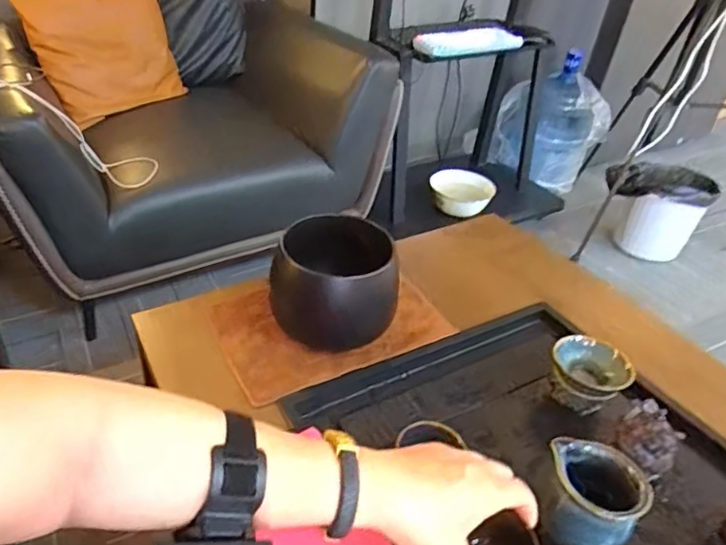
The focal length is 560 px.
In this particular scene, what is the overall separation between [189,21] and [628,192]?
142.7 centimetres

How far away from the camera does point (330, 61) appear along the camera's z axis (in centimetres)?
161.7

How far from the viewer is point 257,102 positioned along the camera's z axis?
1.646 meters

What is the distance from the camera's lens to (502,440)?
0.602 m

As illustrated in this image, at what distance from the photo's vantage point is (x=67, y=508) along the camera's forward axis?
0.936 feet

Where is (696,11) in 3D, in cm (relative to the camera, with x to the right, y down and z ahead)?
(91.7, -73.2, 169.5)

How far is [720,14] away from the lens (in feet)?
5.282

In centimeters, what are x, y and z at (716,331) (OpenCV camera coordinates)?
(89.9, 14.9, 160.1)

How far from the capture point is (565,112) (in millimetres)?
2076

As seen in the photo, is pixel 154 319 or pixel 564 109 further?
pixel 564 109

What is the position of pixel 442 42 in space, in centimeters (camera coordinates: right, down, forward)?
(20.8, -62.1, 153.4)

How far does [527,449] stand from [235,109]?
1.341 metres

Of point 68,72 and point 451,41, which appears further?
point 451,41

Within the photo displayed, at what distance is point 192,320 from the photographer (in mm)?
661

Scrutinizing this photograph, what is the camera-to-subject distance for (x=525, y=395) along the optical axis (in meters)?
0.648

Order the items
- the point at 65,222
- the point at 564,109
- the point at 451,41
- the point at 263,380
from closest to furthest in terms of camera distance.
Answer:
the point at 263,380 < the point at 65,222 < the point at 451,41 < the point at 564,109

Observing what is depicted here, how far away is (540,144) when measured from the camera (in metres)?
2.144

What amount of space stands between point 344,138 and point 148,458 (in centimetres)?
127.3

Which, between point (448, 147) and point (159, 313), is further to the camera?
point (448, 147)

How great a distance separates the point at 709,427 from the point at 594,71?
1.818 m

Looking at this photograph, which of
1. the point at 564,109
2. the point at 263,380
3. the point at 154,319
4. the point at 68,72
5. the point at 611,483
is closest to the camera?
the point at 611,483

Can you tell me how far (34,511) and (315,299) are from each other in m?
0.353

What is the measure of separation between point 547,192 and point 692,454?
4.962 ft
